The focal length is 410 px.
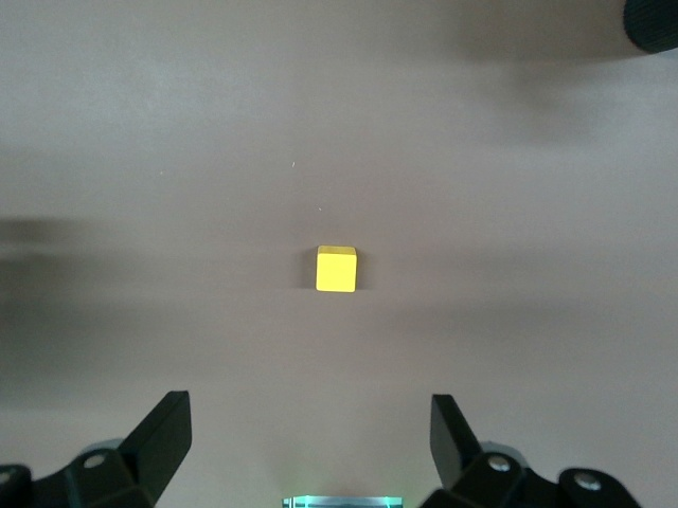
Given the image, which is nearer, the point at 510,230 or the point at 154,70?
the point at 154,70

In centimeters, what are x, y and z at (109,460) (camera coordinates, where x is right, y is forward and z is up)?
(-6.2, 10.8, -5.5)

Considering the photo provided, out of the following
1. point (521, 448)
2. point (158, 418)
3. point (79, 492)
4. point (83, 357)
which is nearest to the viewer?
point (79, 492)

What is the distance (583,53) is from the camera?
505 millimetres

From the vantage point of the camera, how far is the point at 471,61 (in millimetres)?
506

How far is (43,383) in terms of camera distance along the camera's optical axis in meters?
0.599

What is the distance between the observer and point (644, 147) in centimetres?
53.3

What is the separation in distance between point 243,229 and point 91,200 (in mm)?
203

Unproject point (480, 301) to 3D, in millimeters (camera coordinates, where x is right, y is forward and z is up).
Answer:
(196, 578, -64)

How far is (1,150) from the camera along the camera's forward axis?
1.712ft

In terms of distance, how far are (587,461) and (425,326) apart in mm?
356

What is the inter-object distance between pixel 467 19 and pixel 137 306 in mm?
574

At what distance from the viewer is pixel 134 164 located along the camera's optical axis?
52.9cm

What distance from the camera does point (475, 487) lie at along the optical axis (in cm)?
9.7

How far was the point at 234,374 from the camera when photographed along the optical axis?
0.600 metres

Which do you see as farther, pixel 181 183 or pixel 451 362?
pixel 451 362

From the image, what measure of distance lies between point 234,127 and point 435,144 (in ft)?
0.848

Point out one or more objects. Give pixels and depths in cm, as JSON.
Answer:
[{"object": "block", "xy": [337, 270], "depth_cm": 51.6}]
